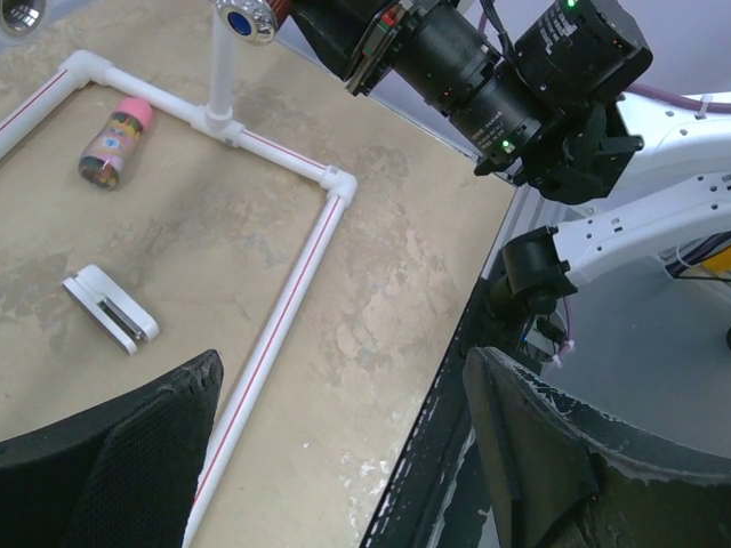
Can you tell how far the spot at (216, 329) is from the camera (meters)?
It's about 0.554 m away.
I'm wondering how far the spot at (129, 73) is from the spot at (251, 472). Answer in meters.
Somewhere around 0.530 m.
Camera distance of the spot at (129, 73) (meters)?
That's 0.655 m.
